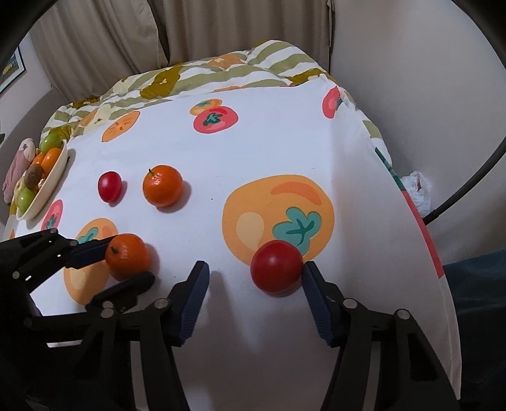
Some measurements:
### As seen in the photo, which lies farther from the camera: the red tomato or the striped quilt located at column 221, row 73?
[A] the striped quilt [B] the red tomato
A

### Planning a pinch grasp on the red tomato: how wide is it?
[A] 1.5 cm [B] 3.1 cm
B

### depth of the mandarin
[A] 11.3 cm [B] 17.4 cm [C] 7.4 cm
A

